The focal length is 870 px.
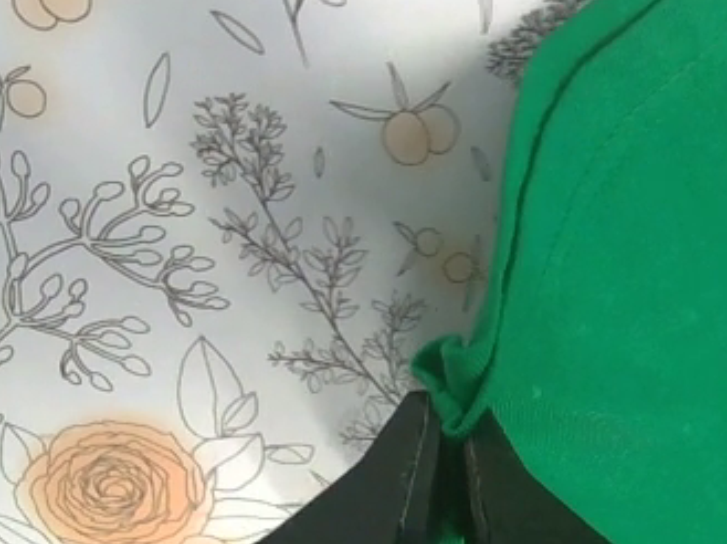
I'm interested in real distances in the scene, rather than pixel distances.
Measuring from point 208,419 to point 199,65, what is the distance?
7.7cm

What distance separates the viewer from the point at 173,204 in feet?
0.573

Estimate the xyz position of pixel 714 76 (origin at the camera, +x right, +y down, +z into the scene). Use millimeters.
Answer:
(69, -38, 166)

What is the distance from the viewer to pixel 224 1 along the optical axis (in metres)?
0.160

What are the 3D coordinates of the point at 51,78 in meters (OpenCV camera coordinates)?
(-0.056, -0.035, 0.164)

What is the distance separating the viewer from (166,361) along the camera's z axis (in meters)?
0.189

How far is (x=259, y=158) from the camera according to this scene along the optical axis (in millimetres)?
172

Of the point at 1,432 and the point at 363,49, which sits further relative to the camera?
the point at 1,432

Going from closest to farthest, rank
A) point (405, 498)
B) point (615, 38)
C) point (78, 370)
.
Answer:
point (405, 498) → point (615, 38) → point (78, 370)

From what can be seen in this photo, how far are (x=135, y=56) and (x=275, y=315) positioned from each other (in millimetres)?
58

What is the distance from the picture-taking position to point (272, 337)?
0.617 ft

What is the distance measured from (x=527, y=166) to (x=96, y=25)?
83mm

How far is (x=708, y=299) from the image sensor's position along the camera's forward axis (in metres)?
0.175

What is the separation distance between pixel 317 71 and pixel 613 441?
9.8 centimetres

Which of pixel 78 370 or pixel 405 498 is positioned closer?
pixel 405 498

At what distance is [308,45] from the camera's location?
164mm

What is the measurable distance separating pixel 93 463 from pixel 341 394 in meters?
0.057

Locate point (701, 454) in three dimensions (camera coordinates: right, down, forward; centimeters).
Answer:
(7.5, 4.0, 18.4)

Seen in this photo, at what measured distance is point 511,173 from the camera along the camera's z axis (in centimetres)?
17.0

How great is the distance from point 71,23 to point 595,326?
0.114 metres

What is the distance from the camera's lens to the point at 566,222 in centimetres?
17.0

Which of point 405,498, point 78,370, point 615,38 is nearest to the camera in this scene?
point 405,498
